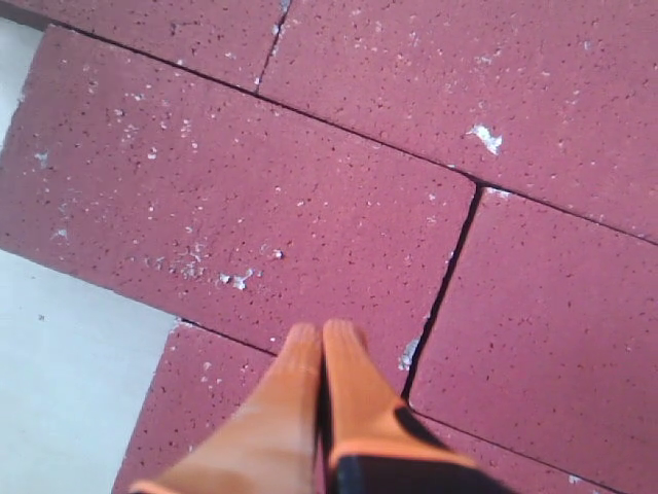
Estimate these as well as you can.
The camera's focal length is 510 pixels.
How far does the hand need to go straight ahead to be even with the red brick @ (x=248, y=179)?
Looks like 151 mm.
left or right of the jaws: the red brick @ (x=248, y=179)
It's left for the red brick @ (x=248, y=179).
